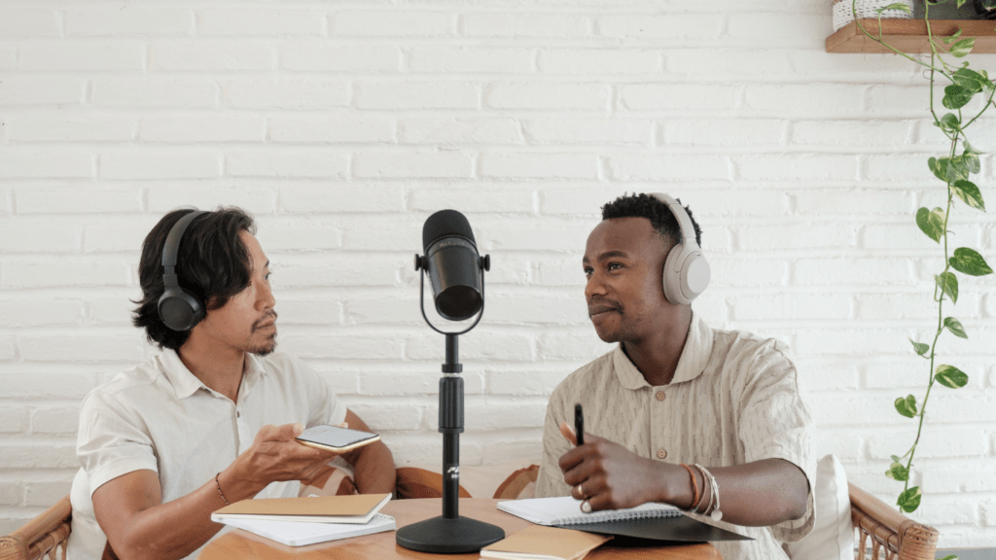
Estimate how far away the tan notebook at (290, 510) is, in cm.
115.7
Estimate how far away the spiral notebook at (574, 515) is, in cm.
117.5
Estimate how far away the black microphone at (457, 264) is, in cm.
103.4
